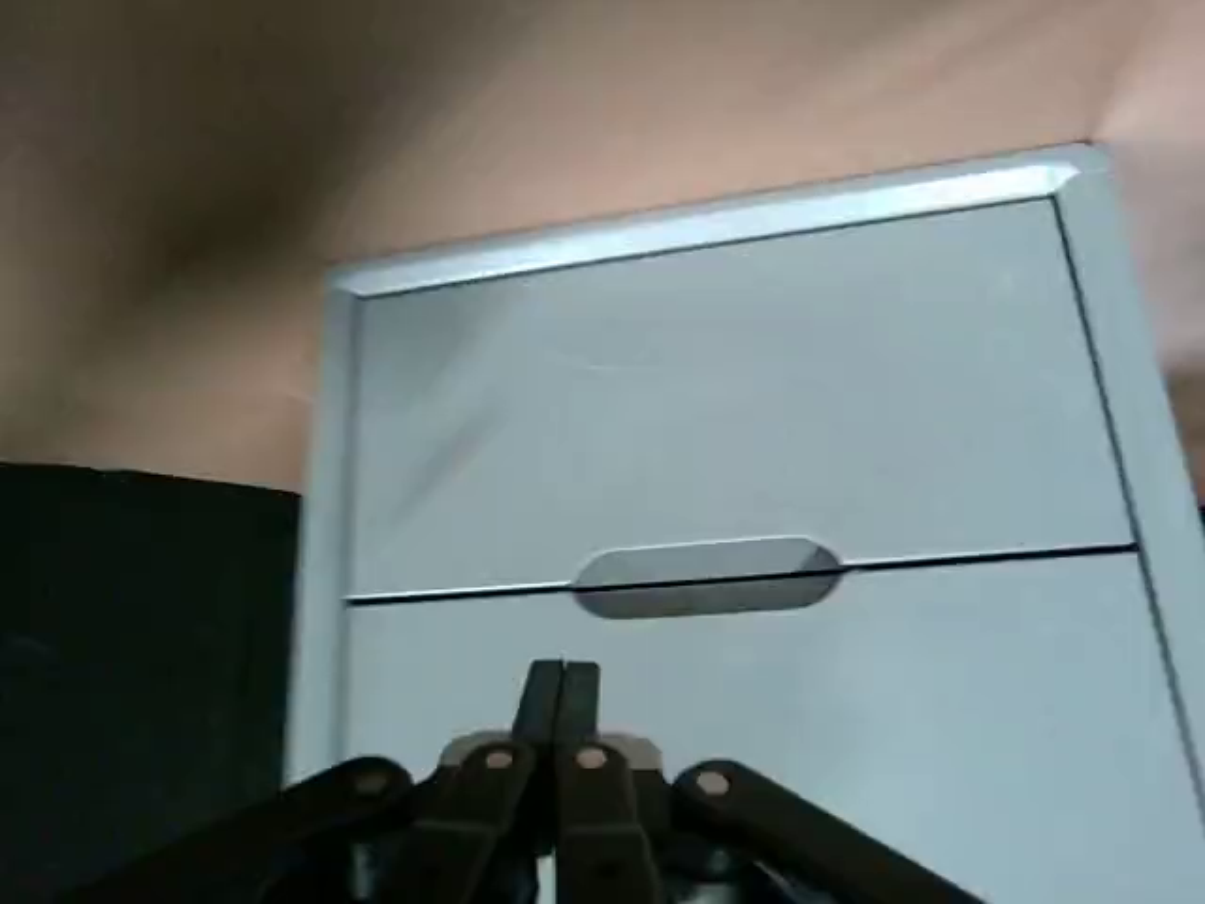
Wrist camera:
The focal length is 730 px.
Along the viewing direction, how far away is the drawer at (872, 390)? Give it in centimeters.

30.2

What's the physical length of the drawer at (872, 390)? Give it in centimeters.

32.0

